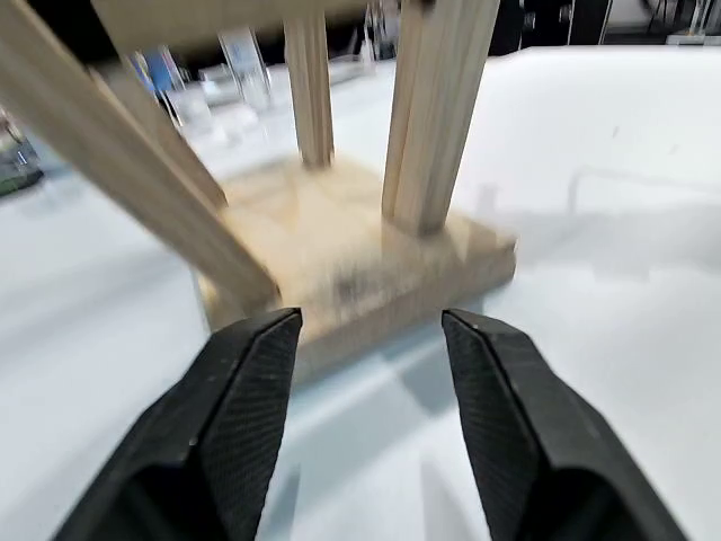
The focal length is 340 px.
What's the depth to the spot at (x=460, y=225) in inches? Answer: 7.0 inches
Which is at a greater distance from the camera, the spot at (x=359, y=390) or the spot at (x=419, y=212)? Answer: the spot at (x=419, y=212)
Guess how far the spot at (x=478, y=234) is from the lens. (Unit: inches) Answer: 6.6 inches
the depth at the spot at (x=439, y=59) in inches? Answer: 5.0 inches
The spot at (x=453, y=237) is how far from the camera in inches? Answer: 6.8 inches
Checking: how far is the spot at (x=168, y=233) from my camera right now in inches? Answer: 4.5 inches
